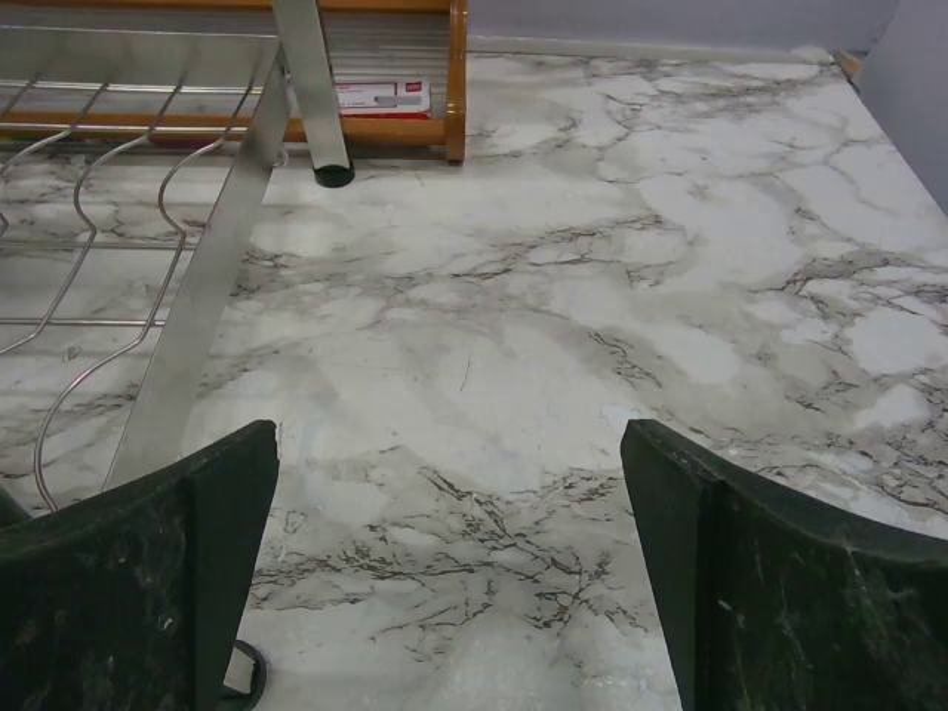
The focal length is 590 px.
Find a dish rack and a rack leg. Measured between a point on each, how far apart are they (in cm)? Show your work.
Dish rack: at (86, 73), depth ≈ 29.8 cm
Rack leg: at (331, 156), depth ≈ 31.8 cm
Difference in the image plane ≈ 12.7 cm
Depth difference = 31.8 - 29.8 = 2.0 cm
Total distance = √(difference in the image plane² + depth difference²) = √(12.7² + 2.0²) = 12.9 cm
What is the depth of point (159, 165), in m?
0.341
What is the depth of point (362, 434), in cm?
23.9
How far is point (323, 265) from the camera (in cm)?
29.6
